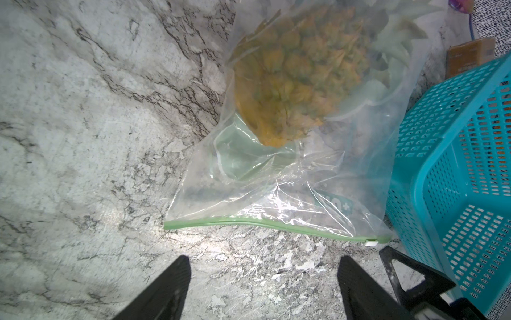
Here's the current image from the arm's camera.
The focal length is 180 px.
Question: What advance is still needed to bring the fingertips level with the green zip strip? Use mm. Digits only.
Answer: 93

Question: Relative to the gripper, how far over to the left or right is the green zip strip? Use mm. Digits only. Positive means right.
Answer: -103

